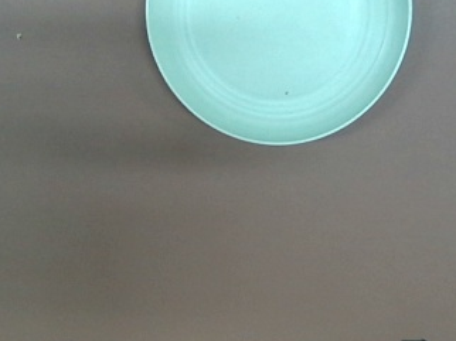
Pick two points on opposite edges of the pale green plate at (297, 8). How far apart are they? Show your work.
Physical size: about 22.7 cm
Opposite edges: (146, 8), (411, 8)
Size in the image = 411 - 146 = 265 px
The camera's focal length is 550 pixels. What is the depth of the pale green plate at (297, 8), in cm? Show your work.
Distance from the camera = focal length * physical size / size in the image = 550 * 22.7 / 265 = 47.1 cm
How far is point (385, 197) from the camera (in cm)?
53.7
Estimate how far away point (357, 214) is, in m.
0.543
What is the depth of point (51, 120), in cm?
52.4
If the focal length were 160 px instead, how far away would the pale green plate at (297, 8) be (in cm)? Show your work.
Distance from the camera = focal length * physical size / size in the image = 160 * 22.7 / 265 = 13.7 cm
